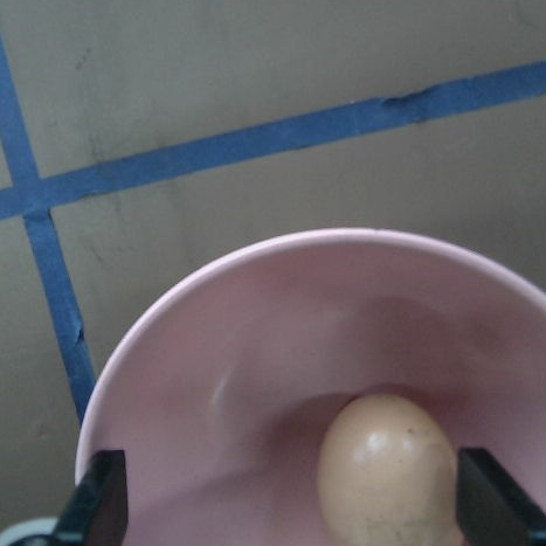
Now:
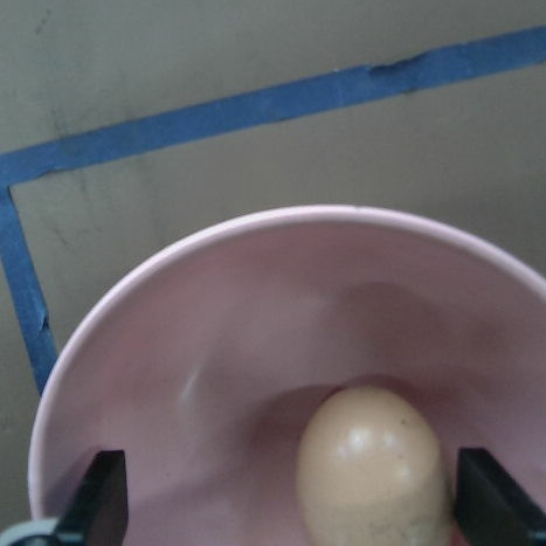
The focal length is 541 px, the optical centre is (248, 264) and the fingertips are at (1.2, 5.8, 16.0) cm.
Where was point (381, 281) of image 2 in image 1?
[395, 296]
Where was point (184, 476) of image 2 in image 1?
[211, 478]
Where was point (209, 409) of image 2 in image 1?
[235, 416]
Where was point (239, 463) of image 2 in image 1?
[263, 466]
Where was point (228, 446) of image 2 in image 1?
[253, 450]
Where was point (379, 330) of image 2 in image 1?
[393, 341]
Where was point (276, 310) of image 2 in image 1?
[297, 323]
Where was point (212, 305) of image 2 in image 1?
[238, 319]
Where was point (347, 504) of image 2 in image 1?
[364, 503]
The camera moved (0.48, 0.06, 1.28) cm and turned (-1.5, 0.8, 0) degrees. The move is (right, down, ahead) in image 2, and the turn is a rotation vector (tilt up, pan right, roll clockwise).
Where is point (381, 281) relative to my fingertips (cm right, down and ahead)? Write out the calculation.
Same point in image 1: (395, 296)
Lens distortion: small
Without the rotation = (395, 296) rotated by (1.5, -0.8, 0) degrees = (387, 282)
Disparity in x = 387 − 381 = 6 px, too small to triangulate
Estimated depth ≈ 15.2 cm
Right of the camera = (x − centre x) × depth / focal length = (381 − 248) × 15.2 / 541 = 3.7 cm
Down from the camera = (y − centre y) × depth / focal length = (281 − 264) × 15.2 / 541 = 0.5 cm
Offset = (right, down, depth) − fingertips = (3.7, 0.5, 15.2) − (1.2, 5.8, 16.0) = (2.5, -5.3, -0.8) cm
Is that point where the fingertips would close? no
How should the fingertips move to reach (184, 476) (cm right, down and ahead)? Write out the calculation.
Same point in image 1: (211, 478)
Lens distortion: small
Without the rotation = (211, 478) rotated by (1.5, -0.8, 0) degrees = (204, 462)
Disparity in x = 204 − 184 = 20 px
Pixels from centre = 204 − 248 = -44 px
Depth = (focal length × move right − pixels from centre × move ahead) / disparity = (541 × 0.48 − (-44) × 1.28) / 20 = (259.68 − (-56.32)) / 20 = 316 / 20 = 15.8 cm
Right of the camera = (x − centre x) × depth / focal length = (184 − 248) × 15.8 / 541 = -1.9 cm
Down from the camera = (y − centre y) × depth / focal length = (476 − 264) × 15.8 / 541 = 6.2 cm
Offset = (right, down, depth) − fingertips = (-1.9, 6.2, 15.8) − (1.2, 5.8, 16.0) = (-3.1, 0.4, -0.2) cm
Is that point where the fingertips would close? maybe
